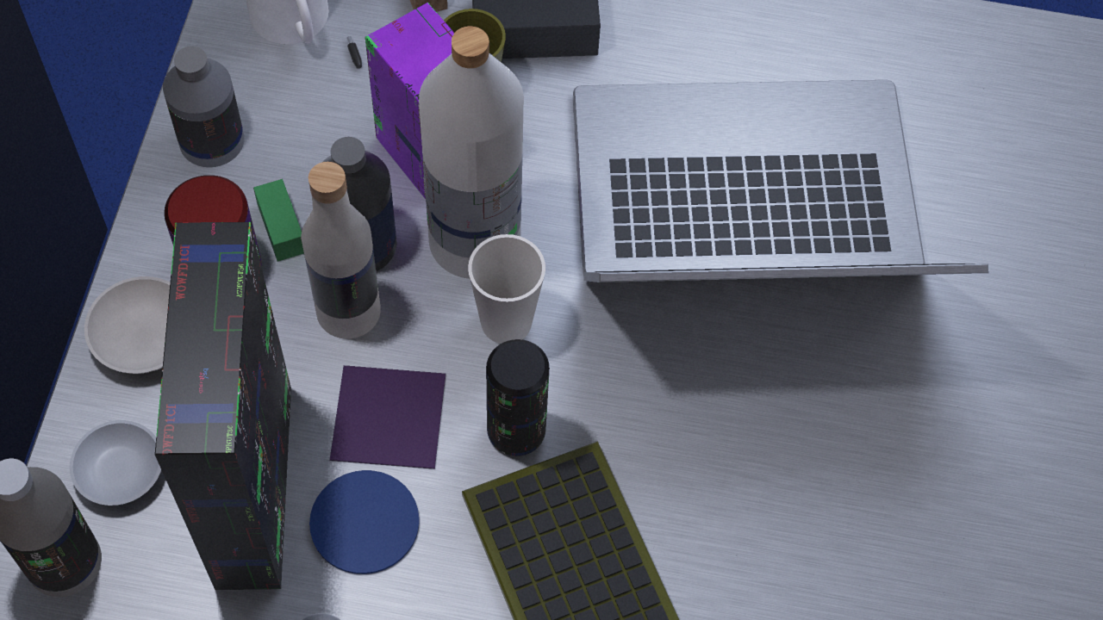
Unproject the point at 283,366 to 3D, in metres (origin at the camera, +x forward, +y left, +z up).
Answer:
(1.503, 0.235, -0.049)

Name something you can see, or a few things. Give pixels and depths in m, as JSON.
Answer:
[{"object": "plug", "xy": [354, 52], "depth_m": 1.731}, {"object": "bottle", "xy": [470, 150], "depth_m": 1.429}]

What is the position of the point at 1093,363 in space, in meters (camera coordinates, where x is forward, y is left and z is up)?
(1.598, -0.505, -0.050)

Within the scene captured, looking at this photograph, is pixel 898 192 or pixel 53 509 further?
pixel 898 192

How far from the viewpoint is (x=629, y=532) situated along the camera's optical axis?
1.49 meters

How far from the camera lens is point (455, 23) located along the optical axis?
5.468ft

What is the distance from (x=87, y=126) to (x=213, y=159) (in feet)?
3.75

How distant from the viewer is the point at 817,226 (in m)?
1.65

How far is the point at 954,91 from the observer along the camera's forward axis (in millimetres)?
1741

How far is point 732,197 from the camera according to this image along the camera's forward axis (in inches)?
65.28

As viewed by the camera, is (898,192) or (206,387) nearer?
(206,387)

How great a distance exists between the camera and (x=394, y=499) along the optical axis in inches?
59.49

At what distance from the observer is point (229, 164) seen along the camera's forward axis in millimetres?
1675

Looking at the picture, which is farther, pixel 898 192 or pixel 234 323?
pixel 898 192

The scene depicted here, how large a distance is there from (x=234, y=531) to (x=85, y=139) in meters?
1.51

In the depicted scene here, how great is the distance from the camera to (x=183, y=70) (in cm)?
156.5

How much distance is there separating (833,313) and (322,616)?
0.56m

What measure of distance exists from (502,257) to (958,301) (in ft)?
1.44
